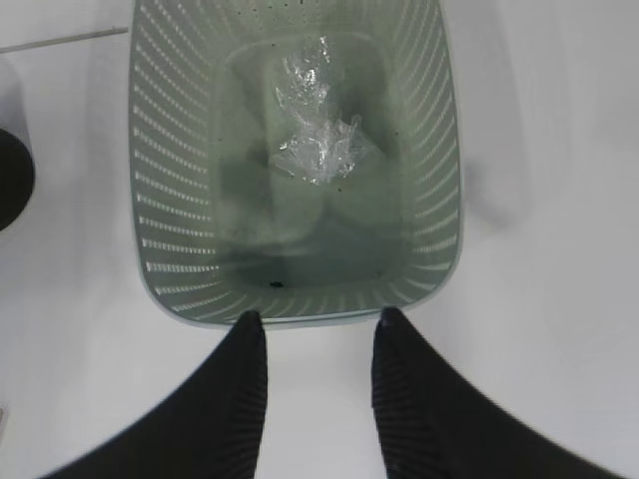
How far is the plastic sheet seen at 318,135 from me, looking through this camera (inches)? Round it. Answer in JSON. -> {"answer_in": 11}
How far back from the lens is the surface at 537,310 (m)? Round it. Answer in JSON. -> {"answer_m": 0.29}
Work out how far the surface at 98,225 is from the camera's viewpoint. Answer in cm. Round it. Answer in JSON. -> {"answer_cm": 33}
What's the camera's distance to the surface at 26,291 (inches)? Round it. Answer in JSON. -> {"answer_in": 13}
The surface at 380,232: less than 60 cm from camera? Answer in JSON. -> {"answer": true}
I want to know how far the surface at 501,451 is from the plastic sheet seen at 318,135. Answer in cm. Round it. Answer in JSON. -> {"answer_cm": 23}
